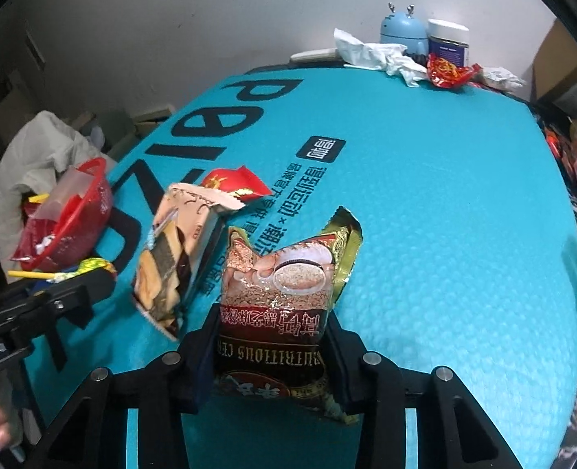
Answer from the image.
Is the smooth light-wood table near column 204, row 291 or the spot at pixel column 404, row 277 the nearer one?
not in frame

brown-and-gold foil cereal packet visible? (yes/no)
yes

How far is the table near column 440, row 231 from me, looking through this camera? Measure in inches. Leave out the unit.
5.7

